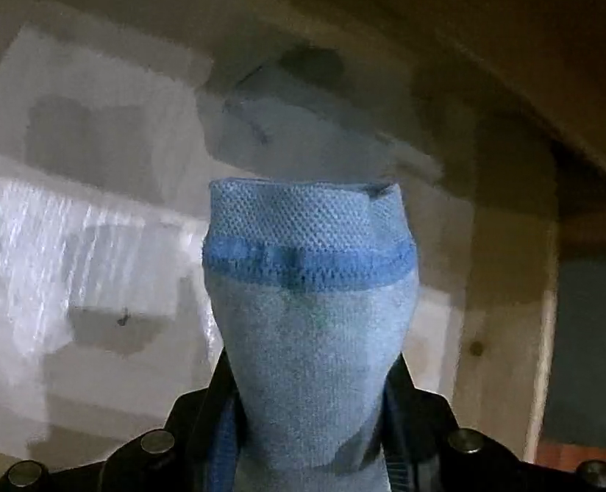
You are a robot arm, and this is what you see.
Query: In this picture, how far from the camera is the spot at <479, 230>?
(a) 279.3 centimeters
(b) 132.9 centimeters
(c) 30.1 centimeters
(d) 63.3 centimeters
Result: c
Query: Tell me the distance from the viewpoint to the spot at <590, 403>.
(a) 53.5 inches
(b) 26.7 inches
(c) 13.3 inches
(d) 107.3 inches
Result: c
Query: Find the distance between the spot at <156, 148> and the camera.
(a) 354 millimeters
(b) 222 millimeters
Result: b
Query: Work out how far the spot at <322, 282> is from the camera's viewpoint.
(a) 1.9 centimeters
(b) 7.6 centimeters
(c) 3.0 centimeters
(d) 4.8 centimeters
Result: b
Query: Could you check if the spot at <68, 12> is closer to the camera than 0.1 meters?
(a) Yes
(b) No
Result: b
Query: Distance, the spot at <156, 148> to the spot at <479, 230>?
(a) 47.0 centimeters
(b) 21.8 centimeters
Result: b
